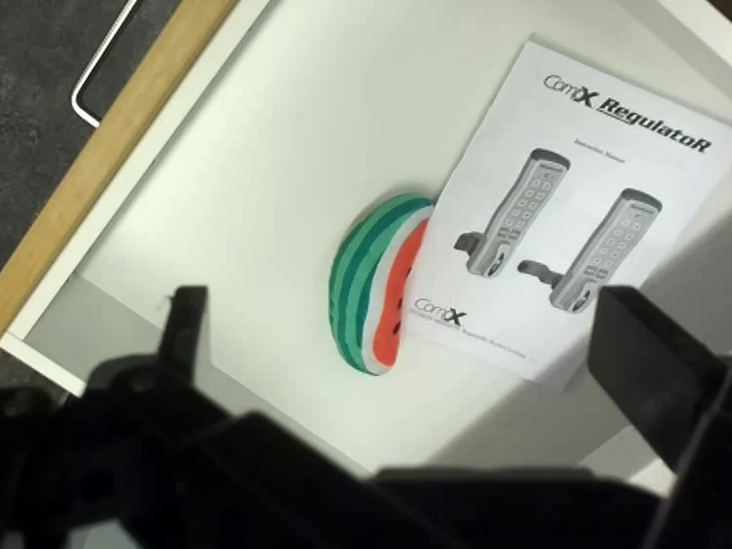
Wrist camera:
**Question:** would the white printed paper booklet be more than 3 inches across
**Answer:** Yes

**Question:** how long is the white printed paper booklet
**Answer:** 8.4 inches

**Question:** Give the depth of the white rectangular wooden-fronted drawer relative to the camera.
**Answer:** 18.3 inches

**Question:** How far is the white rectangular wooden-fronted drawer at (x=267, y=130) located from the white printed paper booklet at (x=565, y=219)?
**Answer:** 7.9 inches

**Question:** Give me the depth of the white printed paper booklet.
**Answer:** 18.2 inches

